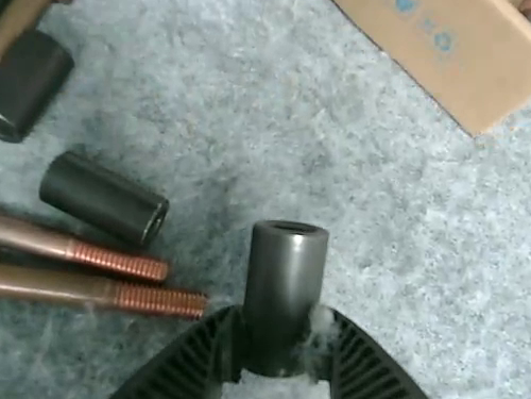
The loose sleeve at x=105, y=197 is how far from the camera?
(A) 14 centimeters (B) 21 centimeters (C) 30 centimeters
A
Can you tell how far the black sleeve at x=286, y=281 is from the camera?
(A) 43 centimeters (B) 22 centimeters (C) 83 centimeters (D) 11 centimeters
D
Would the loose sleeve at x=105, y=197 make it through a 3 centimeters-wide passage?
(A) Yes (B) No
A
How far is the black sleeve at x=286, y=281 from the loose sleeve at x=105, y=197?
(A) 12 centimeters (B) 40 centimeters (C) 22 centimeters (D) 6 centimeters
D
